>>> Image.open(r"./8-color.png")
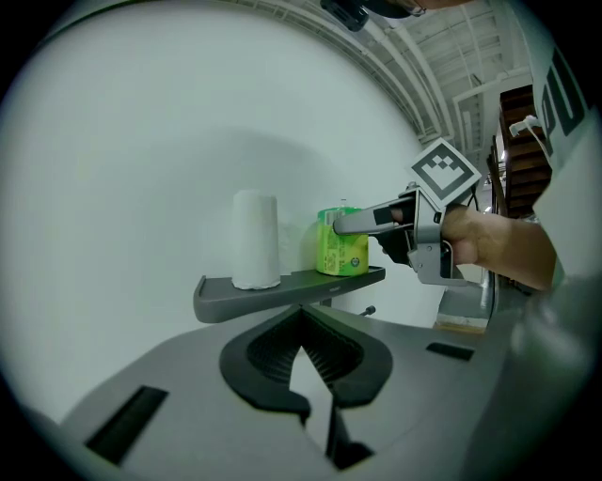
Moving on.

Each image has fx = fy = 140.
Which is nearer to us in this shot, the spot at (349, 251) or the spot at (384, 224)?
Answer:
The spot at (384, 224).
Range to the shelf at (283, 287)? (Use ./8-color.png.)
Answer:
14.2 cm.
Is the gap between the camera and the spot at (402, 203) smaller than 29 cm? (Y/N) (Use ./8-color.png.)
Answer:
Y.
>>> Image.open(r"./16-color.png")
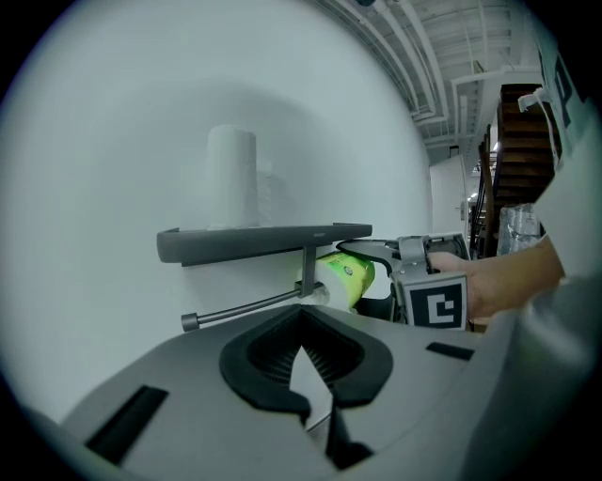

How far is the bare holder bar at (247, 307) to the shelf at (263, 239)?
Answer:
7.7 cm.
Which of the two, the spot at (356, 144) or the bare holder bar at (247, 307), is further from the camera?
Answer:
The spot at (356, 144).
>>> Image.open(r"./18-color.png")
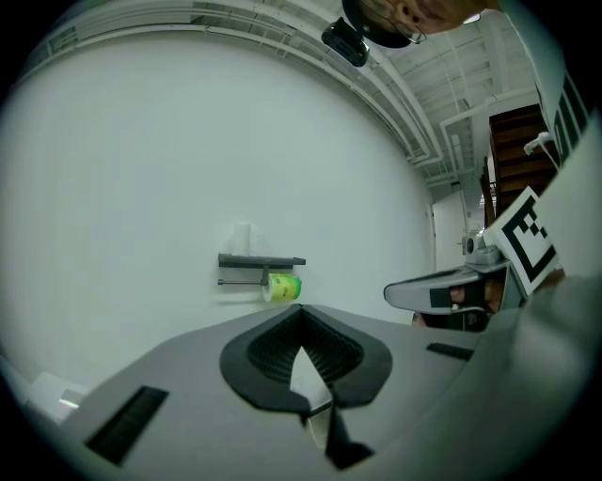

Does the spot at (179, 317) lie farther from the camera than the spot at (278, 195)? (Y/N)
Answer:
N.
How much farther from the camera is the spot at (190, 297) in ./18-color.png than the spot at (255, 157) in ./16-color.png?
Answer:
24.0 cm.
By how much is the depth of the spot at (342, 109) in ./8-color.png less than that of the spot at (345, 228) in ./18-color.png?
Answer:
38.1 cm.
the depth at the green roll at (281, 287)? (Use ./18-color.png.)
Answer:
42.3 cm.
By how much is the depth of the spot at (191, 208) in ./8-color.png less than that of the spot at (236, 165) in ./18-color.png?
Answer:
31.2 cm.
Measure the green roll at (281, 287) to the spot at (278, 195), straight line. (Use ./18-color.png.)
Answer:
35.7 cm.
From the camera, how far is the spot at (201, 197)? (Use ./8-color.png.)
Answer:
17.0 cm.
